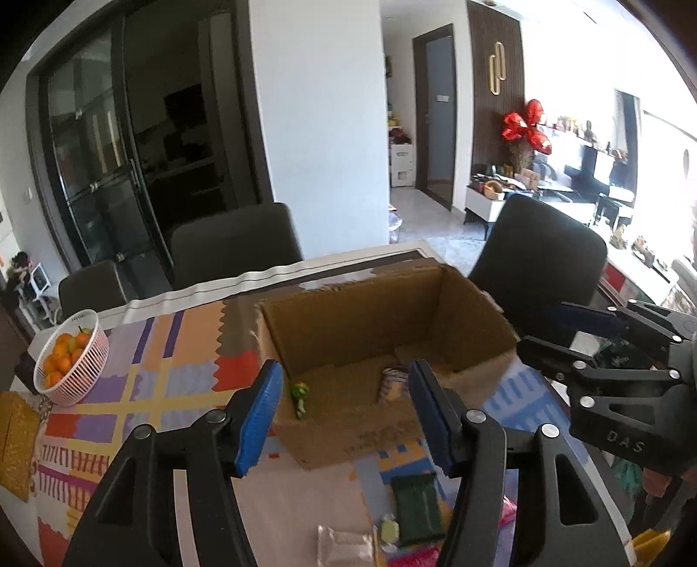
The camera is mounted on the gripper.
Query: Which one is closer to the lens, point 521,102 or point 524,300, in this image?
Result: point 524,300
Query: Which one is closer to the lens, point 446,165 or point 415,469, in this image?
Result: point 415,469
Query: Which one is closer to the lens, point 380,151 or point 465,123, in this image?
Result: point 380,151
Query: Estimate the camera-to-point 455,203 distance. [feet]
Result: 8.3
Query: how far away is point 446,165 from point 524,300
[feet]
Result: 9.4
